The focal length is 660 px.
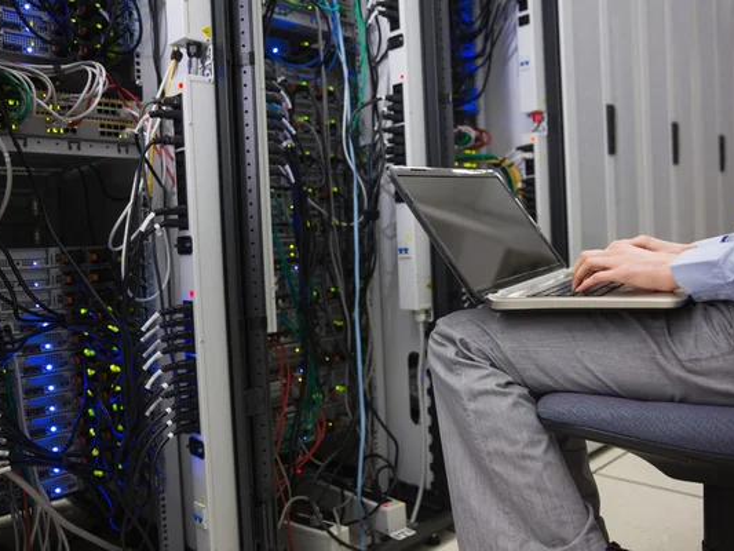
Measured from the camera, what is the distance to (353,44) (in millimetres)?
2237

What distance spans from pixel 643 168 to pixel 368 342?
4.77ft

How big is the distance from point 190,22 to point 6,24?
1.82ft

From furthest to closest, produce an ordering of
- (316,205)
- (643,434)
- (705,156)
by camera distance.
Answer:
(705,156)
(316,205)
(643,434)

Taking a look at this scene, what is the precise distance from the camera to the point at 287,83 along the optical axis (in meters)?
2.11

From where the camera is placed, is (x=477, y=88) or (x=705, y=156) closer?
(x=477, y=88)

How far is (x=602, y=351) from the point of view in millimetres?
982

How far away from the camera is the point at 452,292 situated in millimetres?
2044

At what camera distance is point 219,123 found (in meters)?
1.55

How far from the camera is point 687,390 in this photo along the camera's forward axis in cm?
93

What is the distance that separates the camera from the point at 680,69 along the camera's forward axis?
10.0ft

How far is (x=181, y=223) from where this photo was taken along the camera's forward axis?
1.57 metres

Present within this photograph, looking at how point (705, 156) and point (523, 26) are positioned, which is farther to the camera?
point (705, 156)

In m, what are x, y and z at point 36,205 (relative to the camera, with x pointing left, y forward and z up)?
(1.25, 2.52, 0.26)

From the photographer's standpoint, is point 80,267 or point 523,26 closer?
point 80,267

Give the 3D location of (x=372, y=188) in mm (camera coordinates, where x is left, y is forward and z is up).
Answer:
(-18, 2180, 288)

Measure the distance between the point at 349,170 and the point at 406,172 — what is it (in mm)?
1096

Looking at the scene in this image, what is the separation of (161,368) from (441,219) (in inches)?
31.6

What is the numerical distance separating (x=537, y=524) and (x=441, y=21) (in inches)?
61.8

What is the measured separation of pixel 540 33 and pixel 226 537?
79.1 inches

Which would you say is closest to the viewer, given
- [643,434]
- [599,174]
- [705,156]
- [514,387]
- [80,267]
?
[643,434]

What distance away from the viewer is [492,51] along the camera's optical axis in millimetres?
2591

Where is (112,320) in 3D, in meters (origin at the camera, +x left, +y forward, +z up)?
(0.70, 1.81, -0.12)
